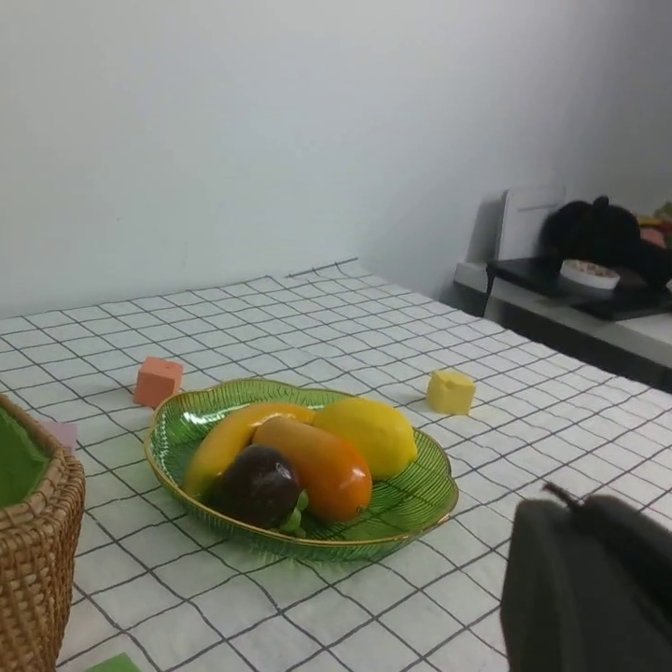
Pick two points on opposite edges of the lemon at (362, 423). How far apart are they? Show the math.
Real size ≈ 7.9 cm
Edges: (337, 400), (407, 464)
Size in the image = √((407 - 337)² + (464 - 400)²) = 95 px
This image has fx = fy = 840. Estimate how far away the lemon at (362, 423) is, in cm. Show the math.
Distance = focal length × real size / size in the image = 840 × 7.9 / 95 = 69.9 cm
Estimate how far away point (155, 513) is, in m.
0.640
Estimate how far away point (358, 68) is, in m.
1.216
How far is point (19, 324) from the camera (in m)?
0.960
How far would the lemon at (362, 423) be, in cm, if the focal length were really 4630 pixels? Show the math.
Distance = focal length × real size / size in the image = 4630 × 7.9 / 95 = 385.0 cm
